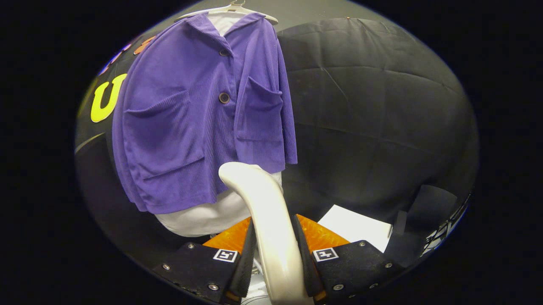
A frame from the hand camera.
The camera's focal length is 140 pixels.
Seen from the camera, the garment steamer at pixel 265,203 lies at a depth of 4.9 in.
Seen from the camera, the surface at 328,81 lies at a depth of 21.7 in.
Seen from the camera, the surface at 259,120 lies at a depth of 10.6 in.
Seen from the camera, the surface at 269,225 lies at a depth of 4.2 in.
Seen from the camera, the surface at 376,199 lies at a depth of 21.1 in.
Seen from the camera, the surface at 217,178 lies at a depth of 9.4 in.
